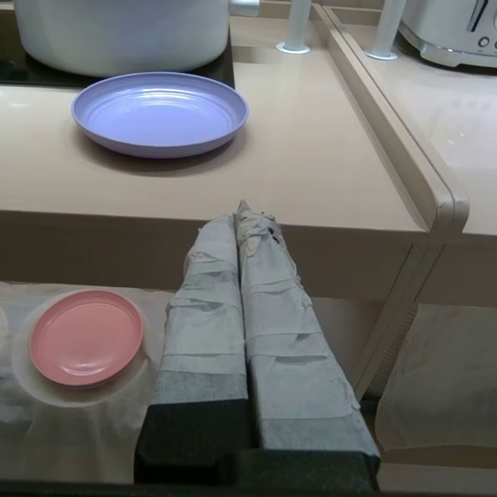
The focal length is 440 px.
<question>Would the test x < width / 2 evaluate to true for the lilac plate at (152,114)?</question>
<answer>yes</answer>
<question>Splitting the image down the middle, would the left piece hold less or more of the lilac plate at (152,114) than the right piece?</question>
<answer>more</answer>
